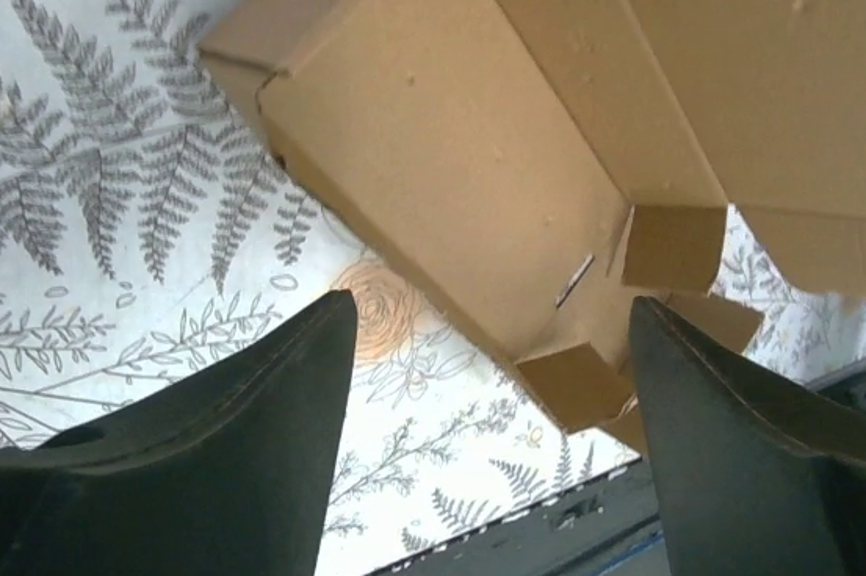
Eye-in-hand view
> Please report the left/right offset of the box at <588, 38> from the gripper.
right 0.031 meters
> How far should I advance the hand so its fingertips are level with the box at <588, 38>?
approximately 0.122 meters
